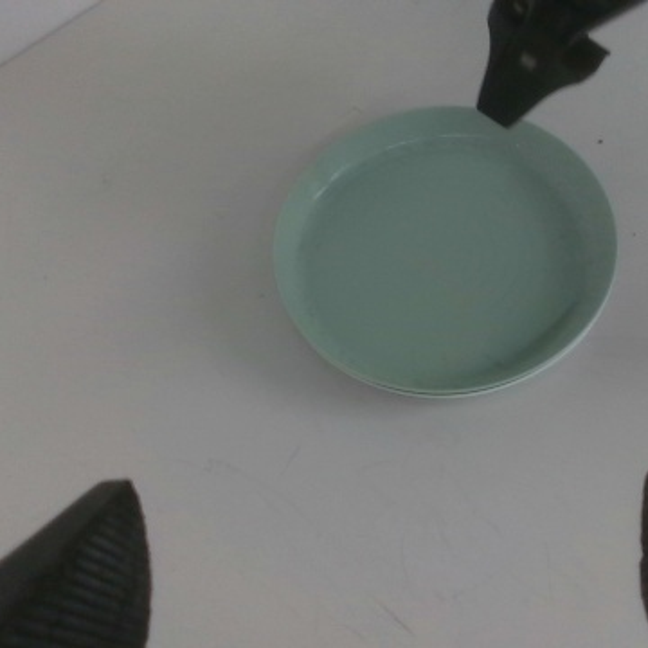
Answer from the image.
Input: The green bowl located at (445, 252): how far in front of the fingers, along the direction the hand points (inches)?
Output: about 14.0 inches
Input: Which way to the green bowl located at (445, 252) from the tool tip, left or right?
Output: right
